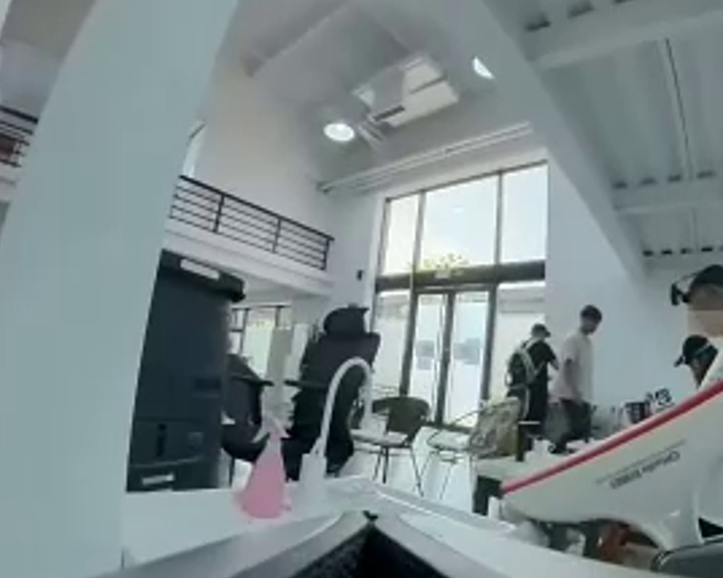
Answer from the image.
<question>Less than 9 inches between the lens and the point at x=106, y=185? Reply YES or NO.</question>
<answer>NO</answer>
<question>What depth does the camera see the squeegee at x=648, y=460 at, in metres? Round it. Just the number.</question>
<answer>0.18</answer>
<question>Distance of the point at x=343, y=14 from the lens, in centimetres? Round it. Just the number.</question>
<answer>481</answer>
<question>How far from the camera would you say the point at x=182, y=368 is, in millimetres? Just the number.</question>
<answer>1024</answer>
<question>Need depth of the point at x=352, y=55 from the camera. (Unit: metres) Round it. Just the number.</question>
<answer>5.54</answer>
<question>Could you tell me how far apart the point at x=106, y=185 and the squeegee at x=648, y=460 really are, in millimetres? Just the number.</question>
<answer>622</answer>
